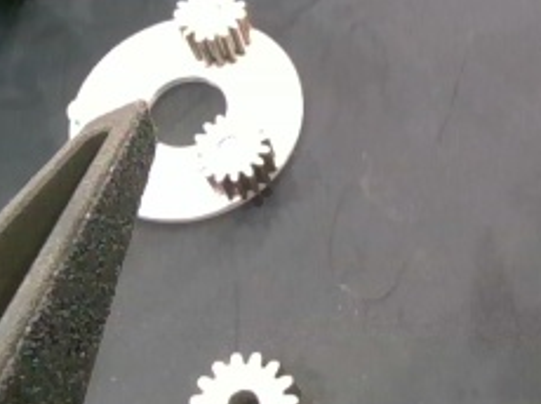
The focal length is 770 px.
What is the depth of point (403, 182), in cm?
43.4
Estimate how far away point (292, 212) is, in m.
0.429
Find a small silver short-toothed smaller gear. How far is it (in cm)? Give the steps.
Position in the image: (210, 15)
Edges: (189, 41), (245, 6)
Span in the image = √((245 − 189)² + (41 − 6)²) = 66 px
Real span ≈ 3.9 cm
Depth = focal length × real span / span in the image = 770 × 3.9 / 66 = 45.5 cm
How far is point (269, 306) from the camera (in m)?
0.404
